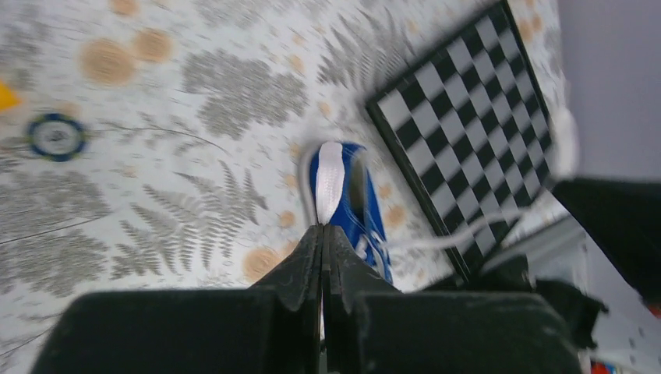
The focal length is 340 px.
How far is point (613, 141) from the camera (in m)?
0.603
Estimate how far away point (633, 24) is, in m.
0.541
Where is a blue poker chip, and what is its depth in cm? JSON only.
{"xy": [56, 134], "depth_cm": 27.3}
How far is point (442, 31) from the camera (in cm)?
47.5
